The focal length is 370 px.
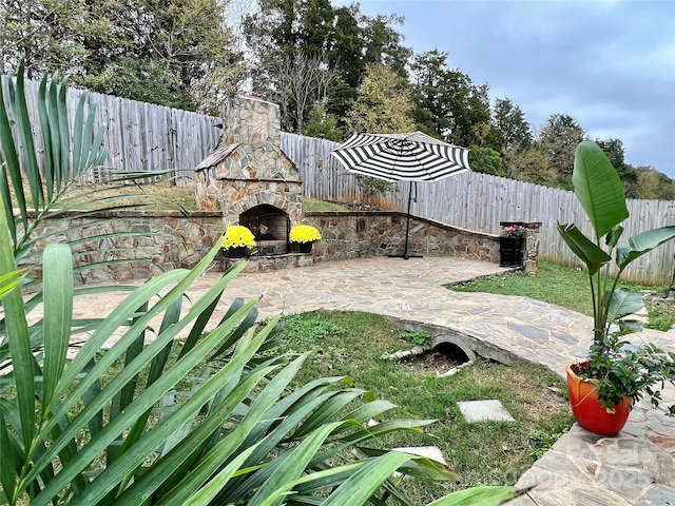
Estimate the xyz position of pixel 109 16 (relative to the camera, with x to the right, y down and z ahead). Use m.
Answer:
(-6.59, -6.83, 10.77)

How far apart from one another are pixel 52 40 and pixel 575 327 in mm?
12854

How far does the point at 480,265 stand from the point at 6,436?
319 inches

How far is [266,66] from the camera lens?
16.3 metres

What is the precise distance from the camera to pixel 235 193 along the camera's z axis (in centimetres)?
673

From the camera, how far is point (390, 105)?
48.2 feet

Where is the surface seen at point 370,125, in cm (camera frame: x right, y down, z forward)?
(128, -490, 1438)

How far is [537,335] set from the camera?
149 inches

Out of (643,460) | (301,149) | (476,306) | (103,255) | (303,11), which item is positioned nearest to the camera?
(643,460)

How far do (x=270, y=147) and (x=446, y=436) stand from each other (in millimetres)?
6171

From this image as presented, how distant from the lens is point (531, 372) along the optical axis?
3.05m

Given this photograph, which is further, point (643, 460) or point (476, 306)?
point (476, 306)

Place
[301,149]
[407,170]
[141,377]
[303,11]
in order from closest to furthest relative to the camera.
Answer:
[141,377] → [407,170] → [301,149] → [303,11]

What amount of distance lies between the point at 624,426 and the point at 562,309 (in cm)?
278

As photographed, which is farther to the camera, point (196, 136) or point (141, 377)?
point (196, 136)

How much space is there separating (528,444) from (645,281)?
24.0 feet

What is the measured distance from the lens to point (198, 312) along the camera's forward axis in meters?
0.60

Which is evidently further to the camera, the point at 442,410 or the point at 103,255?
the point at 103,255

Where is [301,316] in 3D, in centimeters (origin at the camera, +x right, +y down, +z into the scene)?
(-41, 72, 421)

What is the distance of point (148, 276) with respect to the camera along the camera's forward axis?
20.0 ft

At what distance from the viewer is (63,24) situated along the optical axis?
955 centimetres

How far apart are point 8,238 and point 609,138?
26680 mm

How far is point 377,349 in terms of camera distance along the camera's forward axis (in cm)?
348
